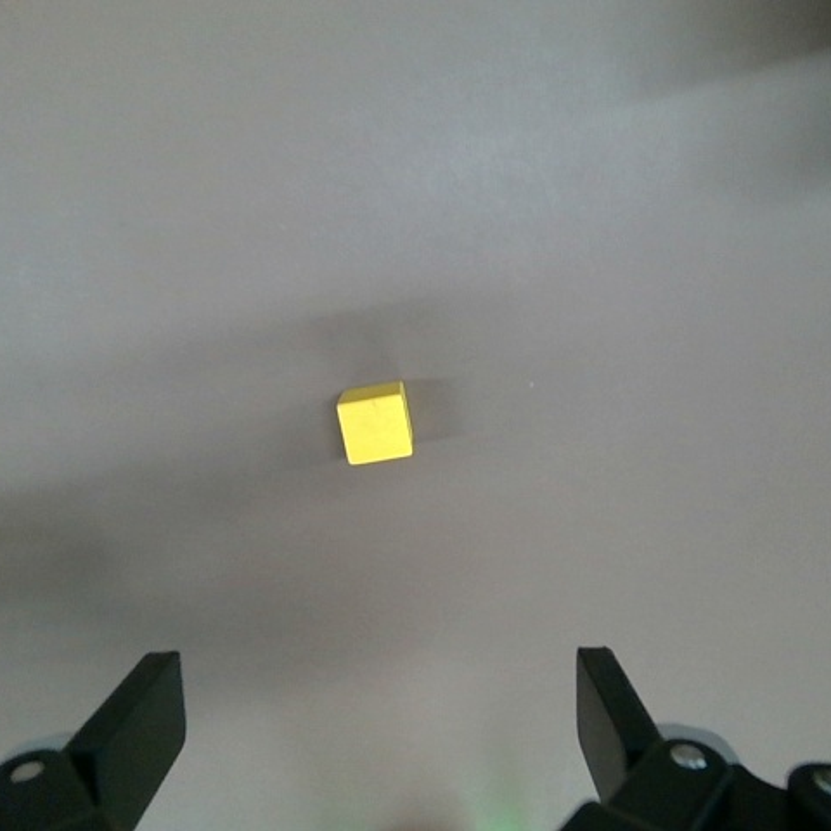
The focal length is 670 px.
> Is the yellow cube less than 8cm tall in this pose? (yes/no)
Yes.
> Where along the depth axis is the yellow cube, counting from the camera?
It's roughly 50.3cm from the lens.
